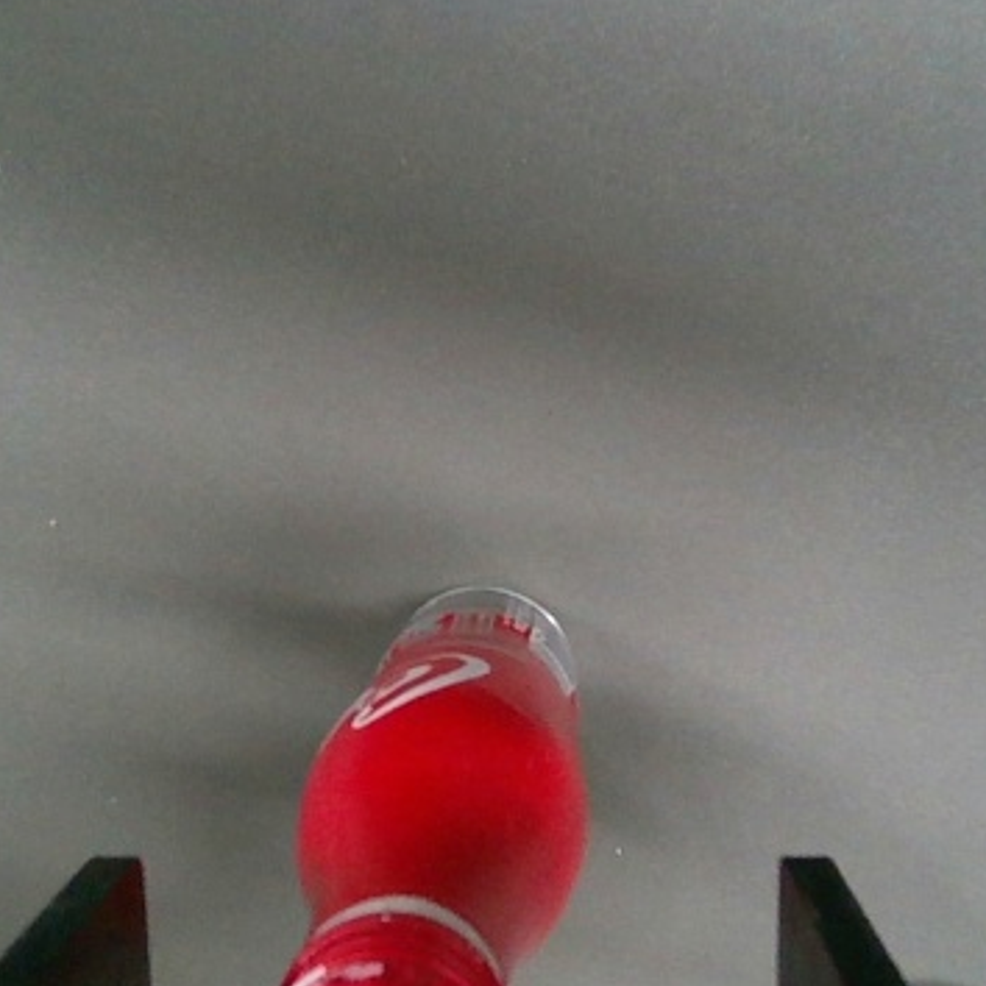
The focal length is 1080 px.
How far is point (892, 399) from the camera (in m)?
0.285
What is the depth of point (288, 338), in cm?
28.7
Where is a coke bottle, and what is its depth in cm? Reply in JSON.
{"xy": [444, 786], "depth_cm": 16.5}
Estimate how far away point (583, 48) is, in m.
0.279
